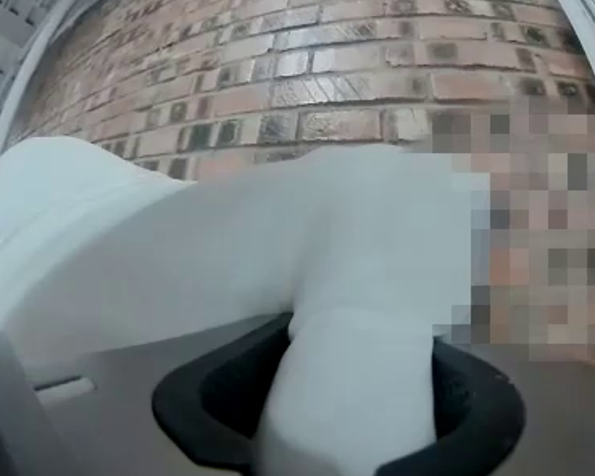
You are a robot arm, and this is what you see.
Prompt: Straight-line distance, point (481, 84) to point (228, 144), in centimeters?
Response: 39.0 cm

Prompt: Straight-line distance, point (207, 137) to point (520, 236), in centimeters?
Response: 47.8 cm

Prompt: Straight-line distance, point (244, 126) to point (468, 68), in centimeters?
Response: 35.1 cm

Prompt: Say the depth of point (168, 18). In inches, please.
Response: 19.5 in

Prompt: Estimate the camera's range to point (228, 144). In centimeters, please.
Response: 36.6 cm

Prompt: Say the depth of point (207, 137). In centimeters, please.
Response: 38.3 cm

